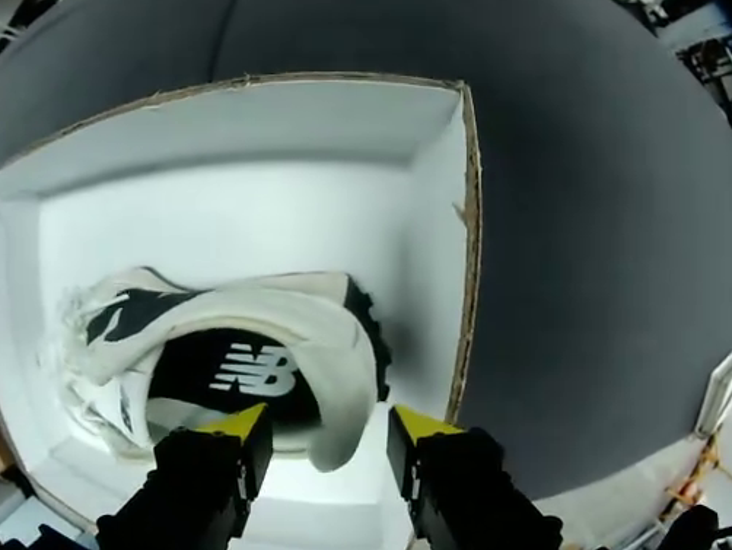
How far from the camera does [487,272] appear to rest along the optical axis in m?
0.212

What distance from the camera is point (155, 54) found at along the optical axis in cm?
17.9

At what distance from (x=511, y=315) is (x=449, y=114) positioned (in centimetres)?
15.7

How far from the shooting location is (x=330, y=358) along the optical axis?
4.60 inches

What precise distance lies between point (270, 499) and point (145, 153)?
1.011 ft

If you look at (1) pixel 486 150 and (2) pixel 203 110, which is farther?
(1) pixel 486 150

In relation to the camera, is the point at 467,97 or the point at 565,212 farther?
the point at 565,212

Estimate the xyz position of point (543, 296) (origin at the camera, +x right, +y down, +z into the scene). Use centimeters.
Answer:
(14.2, 1.5, 21.7)

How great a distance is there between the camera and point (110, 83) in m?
0.177

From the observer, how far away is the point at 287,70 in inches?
7.51

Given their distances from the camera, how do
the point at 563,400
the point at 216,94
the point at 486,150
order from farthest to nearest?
the point at 563,400 → the point at 486,150 → the point at 216,94

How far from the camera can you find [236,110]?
11.6 cm

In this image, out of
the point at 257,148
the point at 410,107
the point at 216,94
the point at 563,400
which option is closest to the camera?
the point at 216,94

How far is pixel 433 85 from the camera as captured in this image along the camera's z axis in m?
0.099

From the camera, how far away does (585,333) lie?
0.222 meters

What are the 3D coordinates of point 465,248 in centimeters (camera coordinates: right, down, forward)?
(3.8, -1.0, 11.4)

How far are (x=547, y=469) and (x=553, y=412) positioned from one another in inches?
3.03

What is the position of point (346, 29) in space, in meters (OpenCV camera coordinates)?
(-0.009, -0.198, 0.190)

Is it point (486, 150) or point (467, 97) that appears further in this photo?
point (486, 150)

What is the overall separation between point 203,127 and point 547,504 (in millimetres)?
472

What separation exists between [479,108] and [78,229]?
0.359 metres

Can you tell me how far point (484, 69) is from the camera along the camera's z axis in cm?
19.9

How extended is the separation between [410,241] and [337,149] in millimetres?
78
